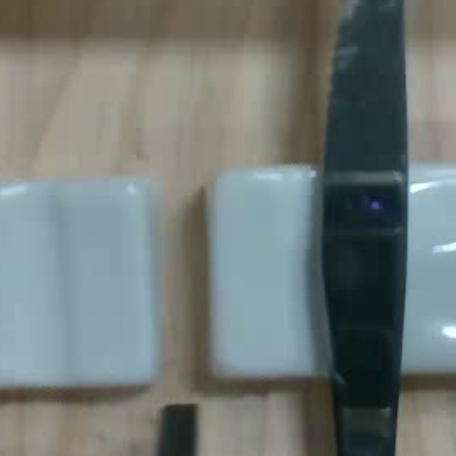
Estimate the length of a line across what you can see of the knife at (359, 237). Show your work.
Actual size: about 1.7 cm
Edges: (322, 237), (406, 238)
Size in pixels = sqrt((406 - 322)^2 + (238 - 237)^2) = 84 px
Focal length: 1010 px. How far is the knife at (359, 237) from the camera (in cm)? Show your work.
Depth = focal length * actual size / size in pixels = 1010 * 1.7 / 84 = 20.4 cm
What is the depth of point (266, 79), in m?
0.232
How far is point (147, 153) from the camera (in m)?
0.231
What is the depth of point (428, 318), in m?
0.211
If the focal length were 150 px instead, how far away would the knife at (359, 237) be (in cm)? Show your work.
Depth = focal length * actual size / size in pixels = 150 * 1.7 / 84 = 3.0 cm
